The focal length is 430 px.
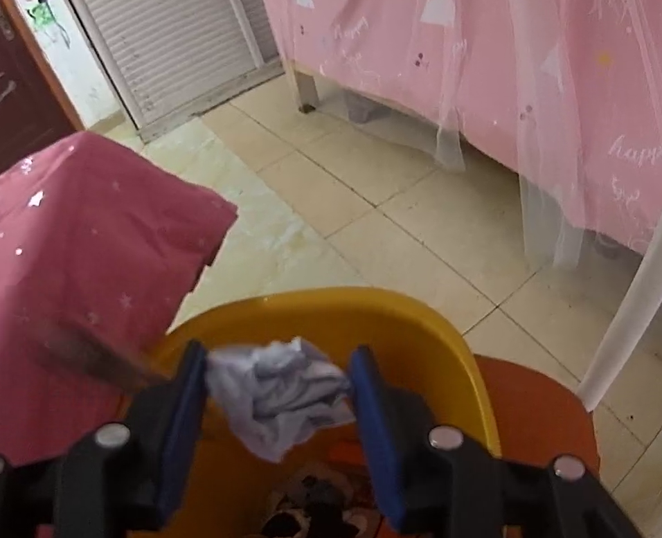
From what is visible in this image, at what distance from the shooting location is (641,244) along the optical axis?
667 millimetres

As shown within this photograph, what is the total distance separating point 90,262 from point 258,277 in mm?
999

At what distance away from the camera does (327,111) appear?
5.794 ft

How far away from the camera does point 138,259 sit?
0.257m

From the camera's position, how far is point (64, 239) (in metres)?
0.201

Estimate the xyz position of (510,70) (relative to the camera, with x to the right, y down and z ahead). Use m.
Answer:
(0.409, -0.429, 0.810)

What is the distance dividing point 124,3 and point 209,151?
2.892 ft

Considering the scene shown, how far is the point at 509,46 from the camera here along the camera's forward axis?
78.9 cm

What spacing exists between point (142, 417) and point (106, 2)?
2.163 metres

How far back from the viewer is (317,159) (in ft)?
5.039

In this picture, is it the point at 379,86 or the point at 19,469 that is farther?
the point at 379,86

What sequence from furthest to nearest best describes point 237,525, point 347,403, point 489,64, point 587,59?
point 489,64
point 587,59
point 237,525
point 347,403

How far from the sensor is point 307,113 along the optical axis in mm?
1797

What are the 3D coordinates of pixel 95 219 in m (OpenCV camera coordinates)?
(-0.145, -0.030, 0.234)

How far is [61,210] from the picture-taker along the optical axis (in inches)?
8.23

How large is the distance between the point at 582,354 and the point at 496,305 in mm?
246

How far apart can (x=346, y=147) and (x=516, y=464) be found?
5.080 ft

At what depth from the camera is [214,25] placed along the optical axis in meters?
1.876

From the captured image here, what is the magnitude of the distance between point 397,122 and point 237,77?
1.115m

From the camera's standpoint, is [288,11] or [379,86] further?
[288,11]

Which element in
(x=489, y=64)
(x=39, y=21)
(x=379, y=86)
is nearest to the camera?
(x=489, y=64)

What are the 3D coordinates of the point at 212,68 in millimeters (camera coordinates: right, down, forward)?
(-605, -1062, 2008)
